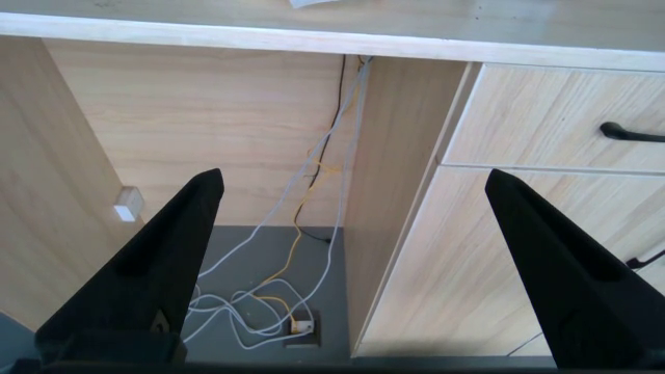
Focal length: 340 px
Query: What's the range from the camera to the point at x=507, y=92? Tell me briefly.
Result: The point at x=507, y=92 lies at roughly 33.2 centimeters from the camera.
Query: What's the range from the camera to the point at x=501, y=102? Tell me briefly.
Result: The point at x=501, y=102 lies at roughly 34.0 centimeters from the camera.
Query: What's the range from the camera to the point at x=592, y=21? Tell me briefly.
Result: The point at x=592, y=21 lies at roughly 34.1 centimeters from the camera.
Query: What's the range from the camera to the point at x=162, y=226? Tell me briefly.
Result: The point at x=162, y=226 lies at roughly 9.7 centimeters from the camera.
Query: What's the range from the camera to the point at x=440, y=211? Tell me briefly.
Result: The point at x=440, y=211 lies at roughly 47.3 centimeters from the camera.
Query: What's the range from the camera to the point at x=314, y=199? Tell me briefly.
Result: The point at x=314, y=199 lies at roughly 126.9 centimeters from the camera.
